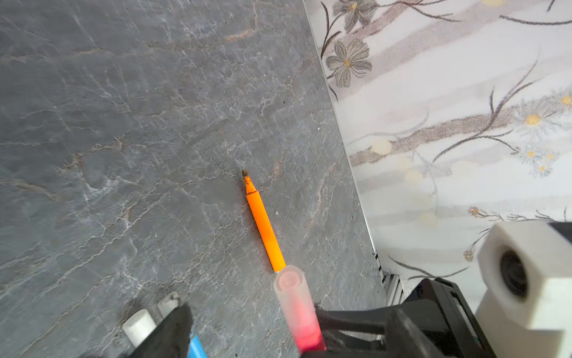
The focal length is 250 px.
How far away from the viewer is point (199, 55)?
278 mm

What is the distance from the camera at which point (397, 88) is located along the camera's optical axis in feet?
1.804

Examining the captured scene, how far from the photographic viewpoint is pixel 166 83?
24.0cm

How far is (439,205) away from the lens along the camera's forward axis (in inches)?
22.33

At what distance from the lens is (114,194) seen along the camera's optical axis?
19.0cm

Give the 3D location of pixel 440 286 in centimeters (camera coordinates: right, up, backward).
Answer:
(10.2, -6.6, -16.8)

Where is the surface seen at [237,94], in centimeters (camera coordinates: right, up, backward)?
(-5.9, 9.8, -31.5)

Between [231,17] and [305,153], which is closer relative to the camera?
[231,17]

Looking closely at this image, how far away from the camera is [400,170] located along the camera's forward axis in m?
0.592

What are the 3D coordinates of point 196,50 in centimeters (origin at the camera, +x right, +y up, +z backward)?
(-9.7, 13.2, -27.6)

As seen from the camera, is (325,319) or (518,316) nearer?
(518,316)

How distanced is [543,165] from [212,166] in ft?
1.906

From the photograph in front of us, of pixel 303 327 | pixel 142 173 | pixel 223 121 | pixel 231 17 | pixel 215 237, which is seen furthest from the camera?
pixel 231 17

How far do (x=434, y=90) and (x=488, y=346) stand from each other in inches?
19.40

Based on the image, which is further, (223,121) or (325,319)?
(223,121)

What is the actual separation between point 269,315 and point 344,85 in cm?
50.3

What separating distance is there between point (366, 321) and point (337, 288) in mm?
291

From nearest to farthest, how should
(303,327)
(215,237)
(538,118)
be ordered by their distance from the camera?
(303,327)
(215,237)
(538,118)

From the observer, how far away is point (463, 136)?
51.0 centimetres

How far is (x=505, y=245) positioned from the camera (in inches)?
4.34

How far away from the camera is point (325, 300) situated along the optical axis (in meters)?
0.384

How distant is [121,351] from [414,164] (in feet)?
1.913

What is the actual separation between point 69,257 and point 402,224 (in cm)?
62.6
